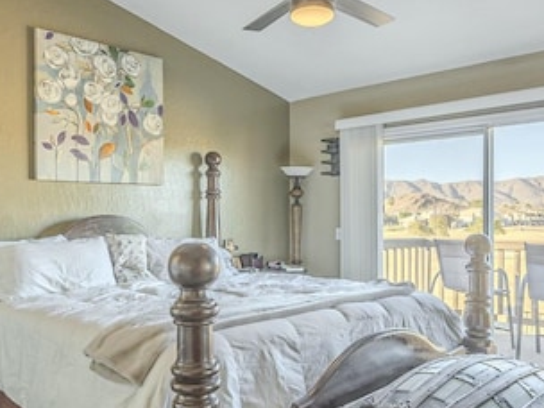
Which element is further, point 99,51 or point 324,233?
point 324,233

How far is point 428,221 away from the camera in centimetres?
468

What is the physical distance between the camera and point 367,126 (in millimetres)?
4690

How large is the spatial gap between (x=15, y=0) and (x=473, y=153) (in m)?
3.51

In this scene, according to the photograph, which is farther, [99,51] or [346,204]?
[346,204]

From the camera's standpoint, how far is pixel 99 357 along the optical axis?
5.91 feet

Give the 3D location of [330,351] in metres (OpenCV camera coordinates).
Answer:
(0.22, 0.57, 2.04)

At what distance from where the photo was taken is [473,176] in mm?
4273

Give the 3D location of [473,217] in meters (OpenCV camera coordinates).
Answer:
(1.61, 0.11, 4.31)

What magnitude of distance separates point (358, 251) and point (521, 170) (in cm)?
148

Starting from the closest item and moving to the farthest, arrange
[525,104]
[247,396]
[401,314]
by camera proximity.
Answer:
1. [247,396]
2. [401,314]
3. [525,104]

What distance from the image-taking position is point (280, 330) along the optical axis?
6.35ft

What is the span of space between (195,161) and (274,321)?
108 inches

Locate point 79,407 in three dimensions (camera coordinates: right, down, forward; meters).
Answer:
(-0.70, 0.74, 1.90)

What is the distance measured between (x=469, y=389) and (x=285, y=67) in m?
3.50

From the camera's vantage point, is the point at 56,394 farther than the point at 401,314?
No

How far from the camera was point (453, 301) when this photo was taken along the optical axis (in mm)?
4758

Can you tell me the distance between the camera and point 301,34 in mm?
4194

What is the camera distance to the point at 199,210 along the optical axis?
456cm

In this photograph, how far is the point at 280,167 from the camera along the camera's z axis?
527cm

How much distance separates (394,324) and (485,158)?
7.40ft

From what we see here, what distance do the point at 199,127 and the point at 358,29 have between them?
1.55m

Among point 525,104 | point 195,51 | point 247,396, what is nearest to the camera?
point 247,396
